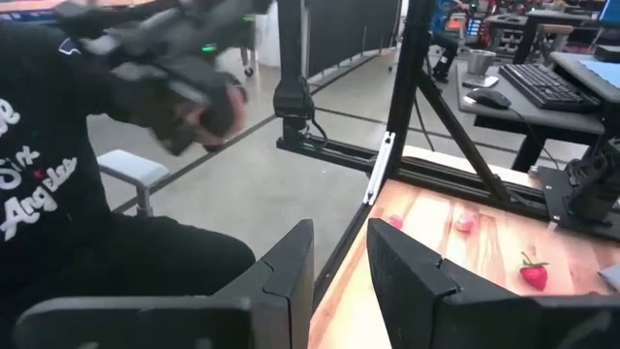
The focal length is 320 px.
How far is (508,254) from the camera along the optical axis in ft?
1.674

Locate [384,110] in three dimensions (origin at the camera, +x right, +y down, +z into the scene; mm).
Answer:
(787, -706, 3364)

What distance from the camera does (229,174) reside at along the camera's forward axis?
7.299ft

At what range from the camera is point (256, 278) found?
65 mm

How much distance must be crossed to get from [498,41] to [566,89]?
328.1cm

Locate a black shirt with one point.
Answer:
(87,194)

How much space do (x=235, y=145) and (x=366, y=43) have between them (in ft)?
11.458

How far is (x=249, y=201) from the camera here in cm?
197.4

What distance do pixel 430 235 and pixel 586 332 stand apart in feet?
1.788

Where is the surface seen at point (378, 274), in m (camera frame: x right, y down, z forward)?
(0.020, 0.029, 0.092)

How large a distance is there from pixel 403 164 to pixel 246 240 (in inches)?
46.18

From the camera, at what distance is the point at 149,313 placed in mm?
35

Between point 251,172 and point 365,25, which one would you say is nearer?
point 251,172

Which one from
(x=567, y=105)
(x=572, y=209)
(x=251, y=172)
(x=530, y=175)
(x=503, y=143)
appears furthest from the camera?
(x=503, y=143)

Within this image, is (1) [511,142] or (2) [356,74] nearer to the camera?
(1) [511,142]

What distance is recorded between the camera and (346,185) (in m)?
2.162

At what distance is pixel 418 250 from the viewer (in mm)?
79

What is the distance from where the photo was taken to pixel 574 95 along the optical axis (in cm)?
90.6
